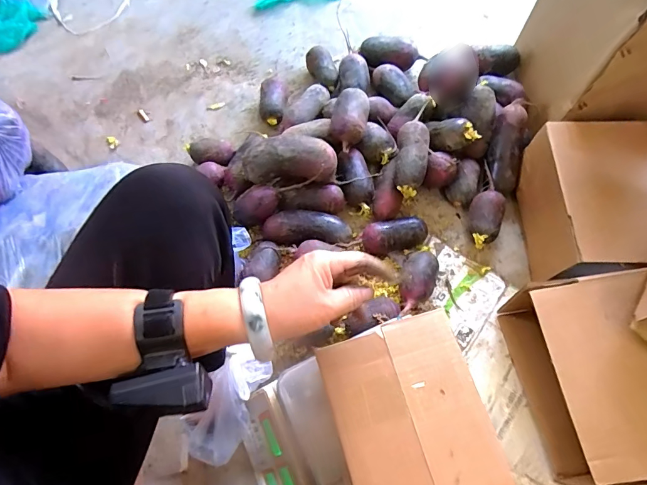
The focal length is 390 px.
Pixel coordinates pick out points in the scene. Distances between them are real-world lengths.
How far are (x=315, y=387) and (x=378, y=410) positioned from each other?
216mm

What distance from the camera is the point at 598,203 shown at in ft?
1.98

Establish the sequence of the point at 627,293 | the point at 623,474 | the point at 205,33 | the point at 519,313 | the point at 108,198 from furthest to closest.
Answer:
1. the point at 205,33
2. the point at 519,313
3. the point at 627,293
4. the point at 623,474
5. the point at 108,198

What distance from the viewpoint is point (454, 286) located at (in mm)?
711

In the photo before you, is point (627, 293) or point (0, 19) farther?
point (0, 19)

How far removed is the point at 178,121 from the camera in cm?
90.6

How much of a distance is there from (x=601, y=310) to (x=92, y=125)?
109.6 cm

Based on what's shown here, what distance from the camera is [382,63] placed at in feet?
2.77

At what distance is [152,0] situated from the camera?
114.5cm

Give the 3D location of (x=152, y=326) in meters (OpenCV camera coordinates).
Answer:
(-0.130, 0.063, 0.295)

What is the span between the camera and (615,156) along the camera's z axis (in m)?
0.63

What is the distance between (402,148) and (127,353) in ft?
1.85

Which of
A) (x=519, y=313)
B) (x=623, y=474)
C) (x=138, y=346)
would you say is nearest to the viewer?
(x=138, y=346)

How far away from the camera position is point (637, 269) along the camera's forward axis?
0.56 meters

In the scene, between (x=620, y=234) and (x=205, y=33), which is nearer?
(x=620, y=234)

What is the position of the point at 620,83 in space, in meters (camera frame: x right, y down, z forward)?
(0.459, -0.246, 0.602)

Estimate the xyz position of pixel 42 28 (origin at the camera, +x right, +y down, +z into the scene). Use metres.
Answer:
(-0.808, -0.615, 1.120)

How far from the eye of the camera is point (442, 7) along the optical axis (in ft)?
3.28

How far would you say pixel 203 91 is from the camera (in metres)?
0.97

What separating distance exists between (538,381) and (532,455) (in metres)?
0.11

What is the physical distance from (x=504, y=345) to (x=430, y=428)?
36.0 centimetres

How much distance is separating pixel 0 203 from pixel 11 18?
80.4cm

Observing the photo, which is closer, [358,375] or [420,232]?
[358,375]
